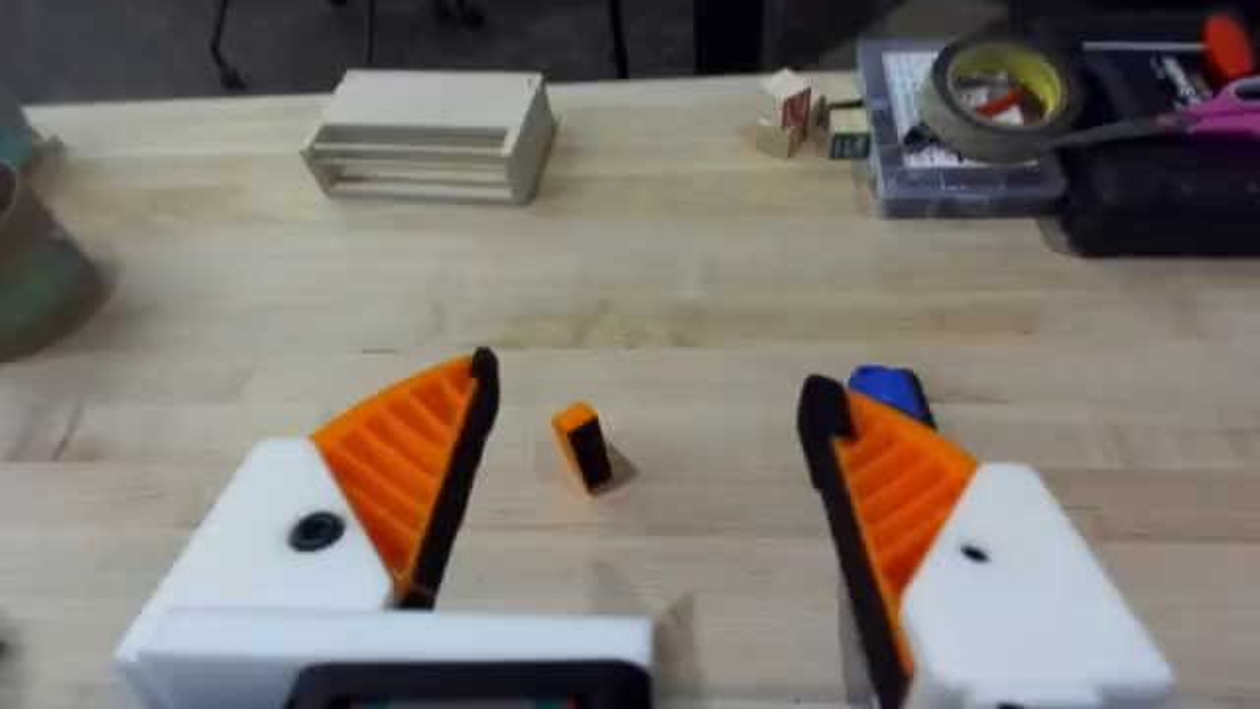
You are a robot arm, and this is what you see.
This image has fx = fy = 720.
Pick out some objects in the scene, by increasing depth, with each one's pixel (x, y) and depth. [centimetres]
1. orange and black block: [577, 428], 38.2 cm
2. blue plastic object: [900, 388], 43.4 cm
3. black plastic case: [1168, 195], 47.7 cm
4. green cup: [48, 284], 53.8 cm
5. roll of tape: [1042, 75], 54.5 cm
6. small wooden block: [788, 95], 56.7 cm
7. small wooden block: [847, 128], 58.4 cm
8. small wooden block: [762, 134], 60.4 cm
9. small wooden block: [818, 113], 61.0 cm

